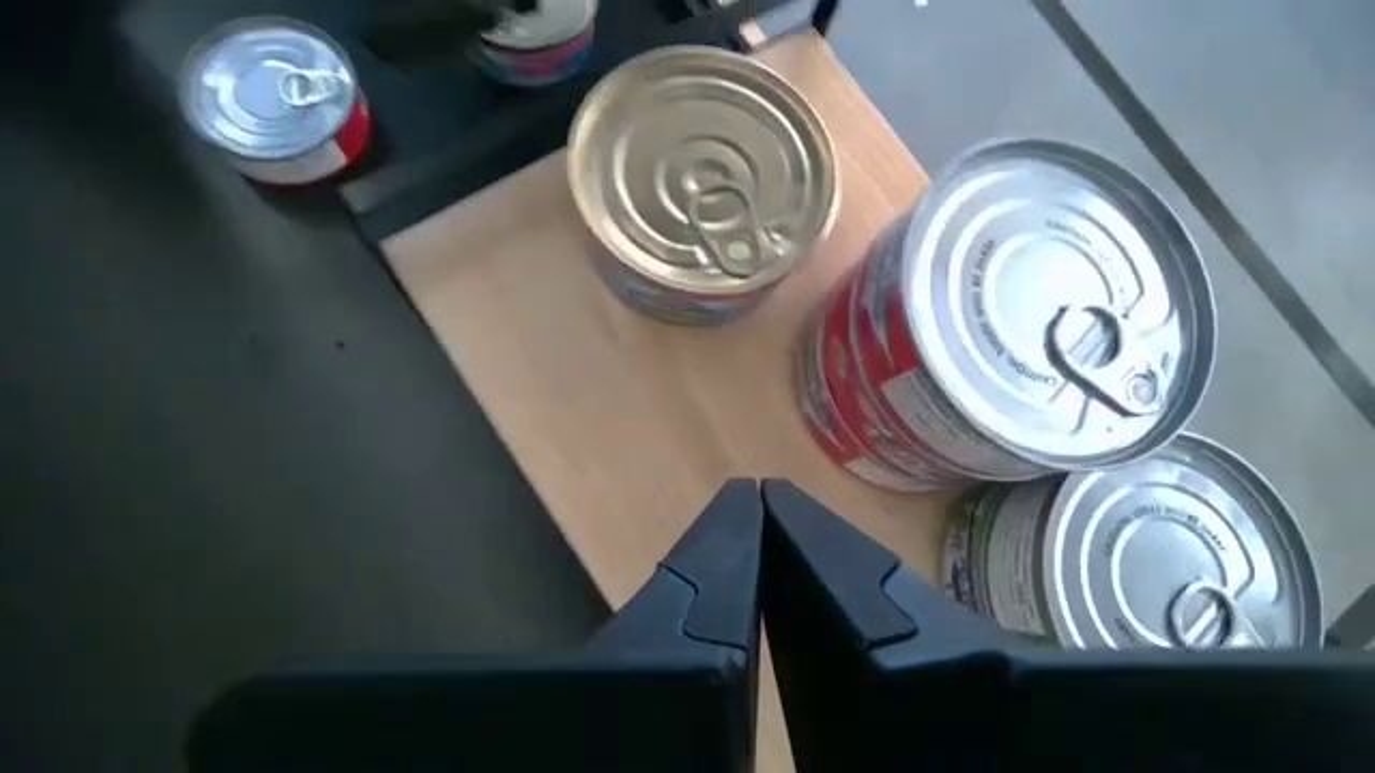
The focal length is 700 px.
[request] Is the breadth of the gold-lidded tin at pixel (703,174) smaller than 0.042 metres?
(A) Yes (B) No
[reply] (B) No
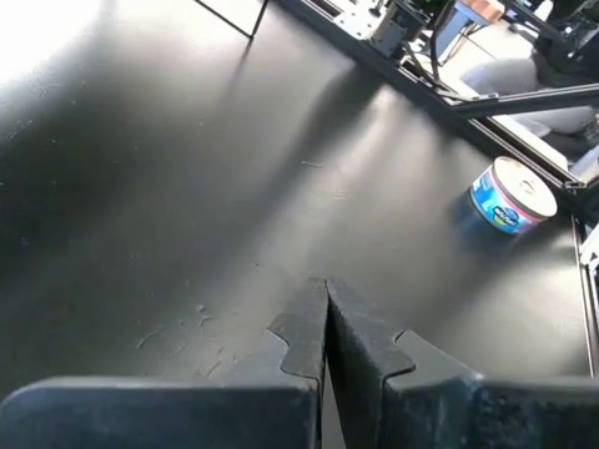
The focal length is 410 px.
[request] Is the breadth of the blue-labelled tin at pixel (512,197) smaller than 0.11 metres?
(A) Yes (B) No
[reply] (A) Yes
